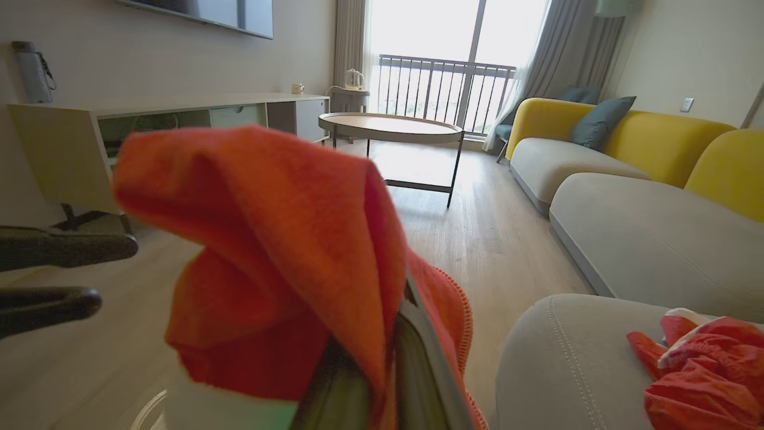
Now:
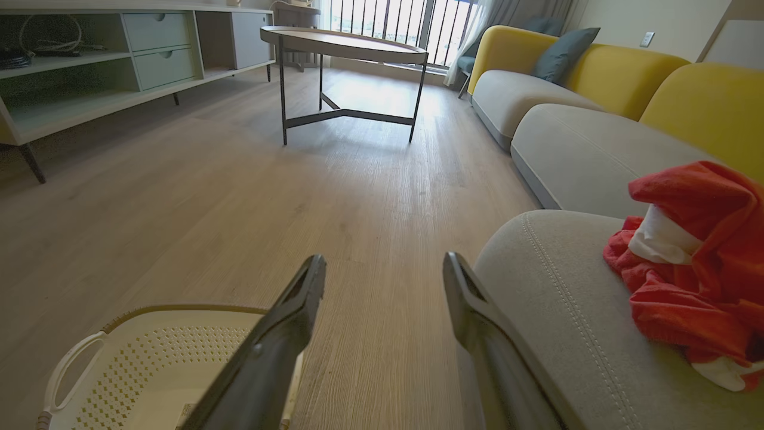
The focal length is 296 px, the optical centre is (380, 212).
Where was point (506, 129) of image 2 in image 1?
[544, 196]
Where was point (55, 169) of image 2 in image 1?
[142, 233]
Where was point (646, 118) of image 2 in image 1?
[691, 185]
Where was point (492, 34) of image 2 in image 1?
[528, 106]
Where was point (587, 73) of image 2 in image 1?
[626, 138]
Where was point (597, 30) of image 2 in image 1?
[633, 98]
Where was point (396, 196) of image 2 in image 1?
[433, 264]
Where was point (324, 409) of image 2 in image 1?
out of view
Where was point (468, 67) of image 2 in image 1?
[505, 135]
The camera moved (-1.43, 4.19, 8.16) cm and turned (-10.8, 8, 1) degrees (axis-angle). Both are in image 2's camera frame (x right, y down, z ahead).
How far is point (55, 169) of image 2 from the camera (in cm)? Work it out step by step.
In image 1: (142, 233)
Lens distortion: too large to triangulate
Depth: about 105.4 cm
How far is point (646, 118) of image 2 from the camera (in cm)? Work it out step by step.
In image 1: (691, 185)
Lens distortion: too large to triangulate
Depth: about 142.5 cm
